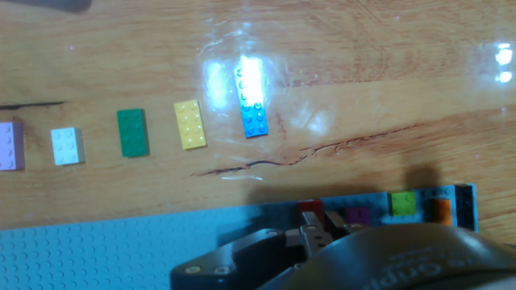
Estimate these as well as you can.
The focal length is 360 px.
> Please say whether the small purple square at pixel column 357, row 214 appears left or right of the yellow brick at pixel column 187, row 108 in the photo.
Right
> With respect to the small pink brick at pixel column 11, row 129, is the yellow brick at pixel column 187, row 108 on the right or the left as seen in the photo?
Right
> Would the robot find the yellow brick at pixel column 187, row 108 too wide for its fingers, which open to 30 mm?
No
